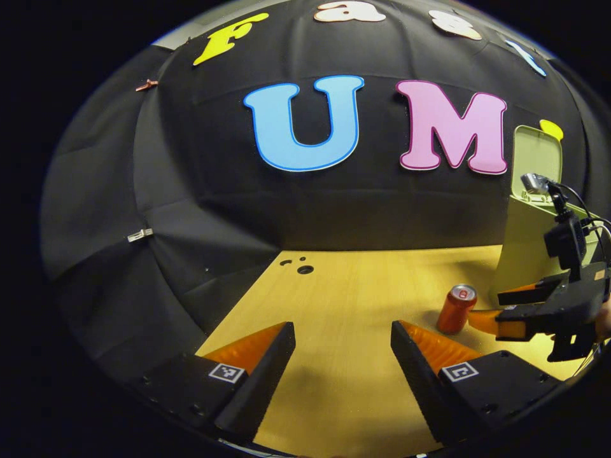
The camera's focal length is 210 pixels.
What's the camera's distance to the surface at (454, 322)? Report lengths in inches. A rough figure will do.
11 inches.

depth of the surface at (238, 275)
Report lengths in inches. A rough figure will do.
30 inches.

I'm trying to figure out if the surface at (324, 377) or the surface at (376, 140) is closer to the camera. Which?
The surface at (324, 377).

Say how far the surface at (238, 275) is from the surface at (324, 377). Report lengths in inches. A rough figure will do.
23 inches.

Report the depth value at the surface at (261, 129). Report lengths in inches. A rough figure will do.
20 inches.

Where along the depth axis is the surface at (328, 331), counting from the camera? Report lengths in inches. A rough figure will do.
15 inches.

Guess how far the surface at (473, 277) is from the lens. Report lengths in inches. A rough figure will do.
17 inches.

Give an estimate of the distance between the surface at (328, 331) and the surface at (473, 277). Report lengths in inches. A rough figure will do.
18 inches.

